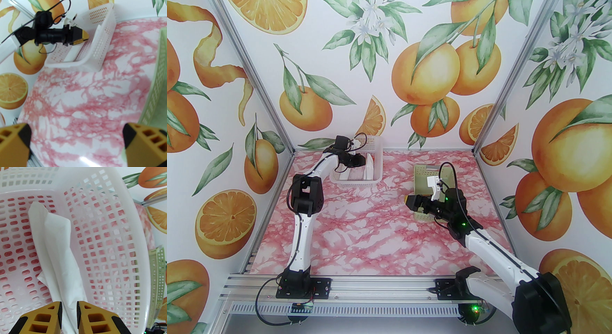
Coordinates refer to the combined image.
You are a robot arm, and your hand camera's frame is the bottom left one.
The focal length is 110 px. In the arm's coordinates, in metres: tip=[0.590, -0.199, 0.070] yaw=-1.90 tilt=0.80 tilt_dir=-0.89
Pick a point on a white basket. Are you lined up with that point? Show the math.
White basket: at (140, 258)
Where the gripper would land, going straight down: (43, 290)
Offset right in the picture ≈ 0.085 m
Offset up in the picture ≈ 0.040 m
Picture right, in the arm's axes = (cos(yaw), sin(yaw)) = (cos(-1.90), sin(-1.90)) = (-0.323, -0.946)
Picture up, in the arm's axes = (-sin(yaw), cos(yaw)) = (0.946, -0.323)
Move = offset right * picture right + offset up * picture up = 0.085 * (-0.323, -0.946) + 0.040 * (0.946, -0.323) = (0.010, -0.093) m
New position = tip + move = (0.590, -0.199) + (0.010, -0.093) = (0.600, -0.292) m
Distance to move = sqrt(0.010^2 + (-0.093)^2) = 0.094 m
Lined up (within 0.02 m)? 0.094 >= 0.02, so no
